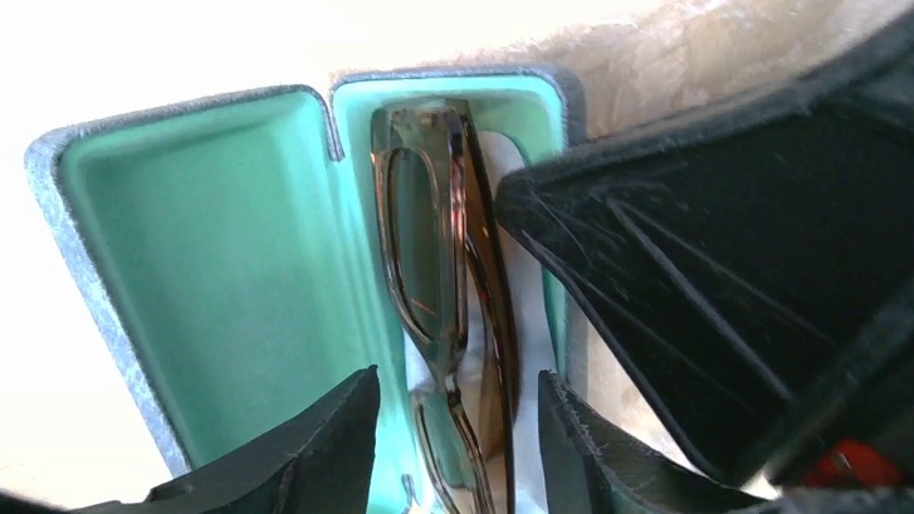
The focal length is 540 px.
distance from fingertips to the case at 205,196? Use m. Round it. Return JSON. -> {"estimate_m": 0.08}
